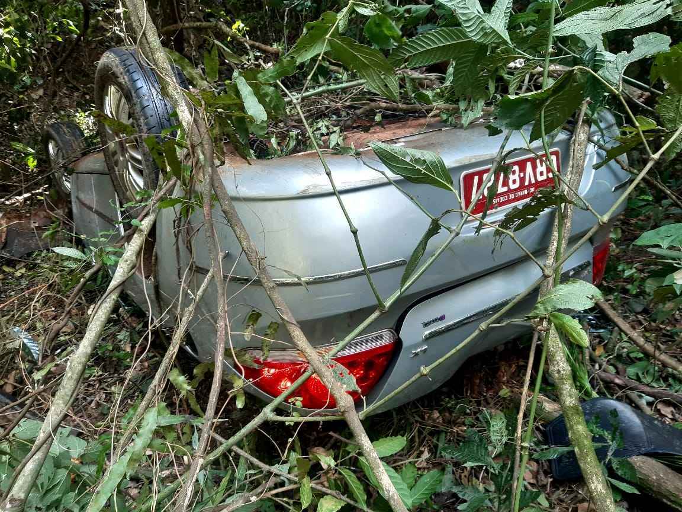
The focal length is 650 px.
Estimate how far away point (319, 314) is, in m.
1.863
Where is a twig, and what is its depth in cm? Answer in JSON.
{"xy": [338, 195], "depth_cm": 164.3}
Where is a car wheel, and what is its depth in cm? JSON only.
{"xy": [134, 111], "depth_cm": 256.4}
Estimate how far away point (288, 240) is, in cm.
185.1
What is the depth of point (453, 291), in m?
2.078
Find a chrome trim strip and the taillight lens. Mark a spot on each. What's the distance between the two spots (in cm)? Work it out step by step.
Chrome trim strip: pixel (312, 278), depth ≈ 183.8 cm
Taillight lens: pixel (312, 389), depth ≈ 195.7 cm
Difference in the image plane ≈ 33.6 cm
Depth difference = 195.7 - 183.8 = 11.9 cm
Straight-line distance = √(difference in the image plane² + depth difference²) = √(33.6² + 11.9²) = 35.6 cm
